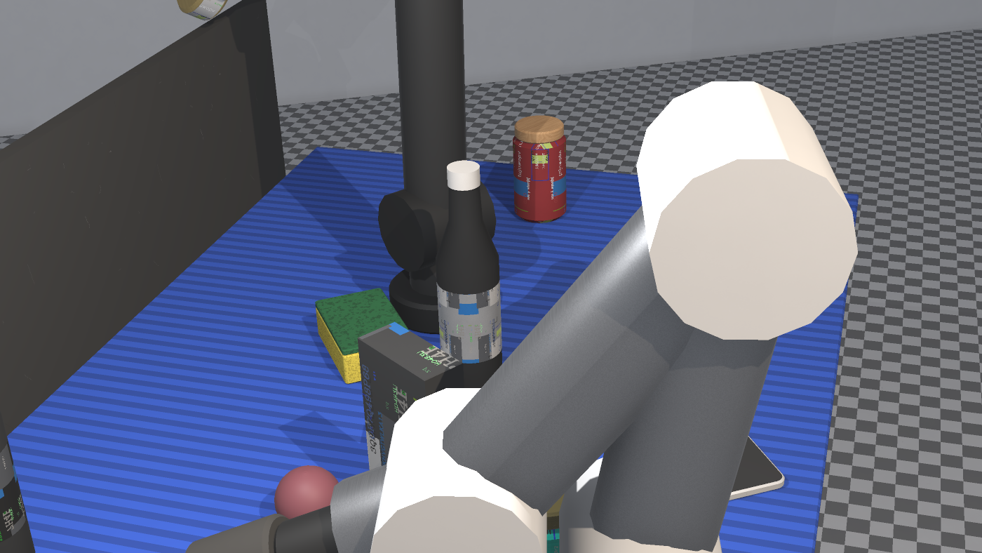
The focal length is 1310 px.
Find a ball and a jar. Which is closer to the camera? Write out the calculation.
Ball: pixel (304, 490), depth: about 106.6 cm
Jar: pixel (539, 168), depth: about 157.5 cm
Compare the depths: 106.6 < 157.5
Closer to the camera: ball
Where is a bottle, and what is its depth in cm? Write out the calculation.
Location: (468, 281)
Edges: (436, 275), (499, 273)
Size in pixels = sqrt((499 - 436)^2 + (275 - 273)^2) = 63 px
Actual size: about 5.8 cm
Distance = focal length * actual size / size in pixels = 1310 * 5.8 / 63 = 120.6 cm
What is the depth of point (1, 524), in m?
1.032
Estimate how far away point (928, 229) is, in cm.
367.0
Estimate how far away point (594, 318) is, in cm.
70.4
